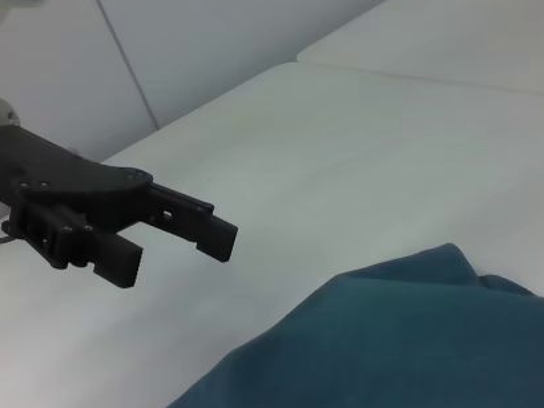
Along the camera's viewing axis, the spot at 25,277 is 71 centimeters out.
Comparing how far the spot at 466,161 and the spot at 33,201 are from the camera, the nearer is the spot at 33,201.
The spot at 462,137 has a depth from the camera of 62 centimeters.
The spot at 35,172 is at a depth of 40 centimeters.
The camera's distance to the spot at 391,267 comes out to 49 centimeters.
